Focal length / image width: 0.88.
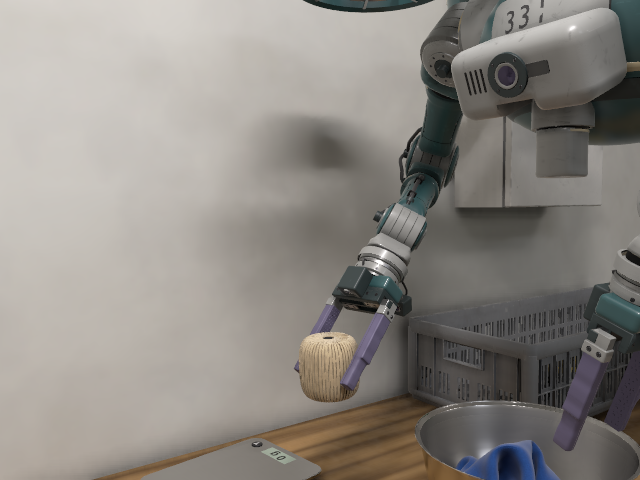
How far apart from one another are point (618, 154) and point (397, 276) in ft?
4.19

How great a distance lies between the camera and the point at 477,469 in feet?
2.31

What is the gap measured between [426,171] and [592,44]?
0.45m

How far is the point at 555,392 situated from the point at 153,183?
76.8 centimetres

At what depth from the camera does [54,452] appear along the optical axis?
2.691ft

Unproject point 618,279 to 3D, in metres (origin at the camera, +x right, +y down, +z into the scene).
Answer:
(0.260, 0.034, 0.495)

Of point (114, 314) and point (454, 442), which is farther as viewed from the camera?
point (114, 314)

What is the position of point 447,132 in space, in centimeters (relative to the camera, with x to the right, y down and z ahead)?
(19.5, -16.4, 86.7)

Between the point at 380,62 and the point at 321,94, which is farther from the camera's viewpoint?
the point at 380,62

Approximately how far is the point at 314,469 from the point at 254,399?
8.25 inches

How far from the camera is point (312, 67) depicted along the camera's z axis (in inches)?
41.28

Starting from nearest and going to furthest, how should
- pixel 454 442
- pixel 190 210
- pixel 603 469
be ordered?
pixel 603 469 < pixel 454 442 < pixel 190 210

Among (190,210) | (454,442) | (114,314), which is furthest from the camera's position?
(190,210)

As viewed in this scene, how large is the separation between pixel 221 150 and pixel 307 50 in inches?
10.21

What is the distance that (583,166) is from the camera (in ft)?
1.82

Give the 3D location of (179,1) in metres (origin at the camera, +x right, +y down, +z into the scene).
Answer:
(-0.222, -0.376, 0.896)

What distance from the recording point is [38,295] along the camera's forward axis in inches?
31.43

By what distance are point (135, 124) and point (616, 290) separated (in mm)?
691

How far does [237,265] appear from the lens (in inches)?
38.50

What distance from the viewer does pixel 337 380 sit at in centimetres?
67.4

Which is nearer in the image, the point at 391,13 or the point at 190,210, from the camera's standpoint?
the point at 190,210

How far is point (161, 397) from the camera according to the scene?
91.0cm

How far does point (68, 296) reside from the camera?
32.34 inches
